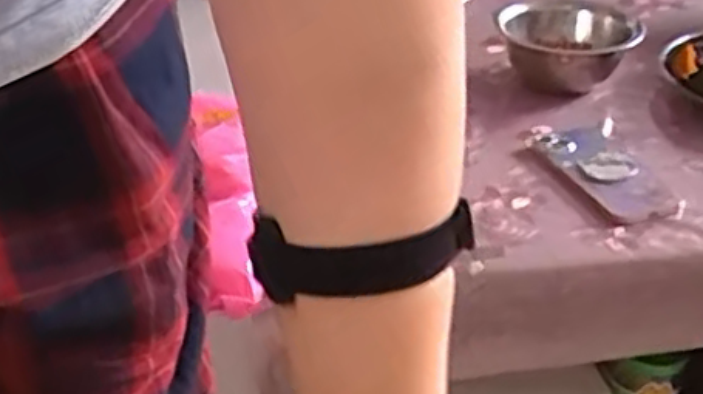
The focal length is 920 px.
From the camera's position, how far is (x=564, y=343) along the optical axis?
0.90 m

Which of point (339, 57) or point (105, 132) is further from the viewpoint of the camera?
point (105, 132)

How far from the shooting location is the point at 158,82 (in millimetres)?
475

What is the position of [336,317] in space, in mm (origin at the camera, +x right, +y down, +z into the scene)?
(-6, 47, 358)

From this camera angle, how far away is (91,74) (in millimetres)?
437

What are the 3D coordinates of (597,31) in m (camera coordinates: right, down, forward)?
(0.297, -0.200, 1.150)

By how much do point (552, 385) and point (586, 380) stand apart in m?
0.04

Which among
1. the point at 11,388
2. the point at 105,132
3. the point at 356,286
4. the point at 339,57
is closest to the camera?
the point at 339,57

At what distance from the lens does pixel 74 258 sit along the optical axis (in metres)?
0.46

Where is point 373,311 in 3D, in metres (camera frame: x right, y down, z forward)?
(0.008, 0.044, 0.356)

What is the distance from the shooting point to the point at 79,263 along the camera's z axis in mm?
459

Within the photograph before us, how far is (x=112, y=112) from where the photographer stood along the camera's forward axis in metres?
0.45

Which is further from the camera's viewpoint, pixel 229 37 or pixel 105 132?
pixel 105 132

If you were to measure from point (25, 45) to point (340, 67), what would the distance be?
0.590ft

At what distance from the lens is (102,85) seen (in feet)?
1.45

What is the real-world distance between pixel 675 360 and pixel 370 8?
2.792 feet

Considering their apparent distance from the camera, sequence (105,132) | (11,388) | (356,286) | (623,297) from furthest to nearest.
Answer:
(623,297), (11,388), (105,132), (356,286)

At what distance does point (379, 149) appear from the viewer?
0.32 m

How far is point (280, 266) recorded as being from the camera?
360 mm

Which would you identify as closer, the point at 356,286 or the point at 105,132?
the point at 356,286

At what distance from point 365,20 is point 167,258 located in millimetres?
234

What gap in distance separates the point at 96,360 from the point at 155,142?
129 millimetres

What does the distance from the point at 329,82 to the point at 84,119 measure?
0.18m
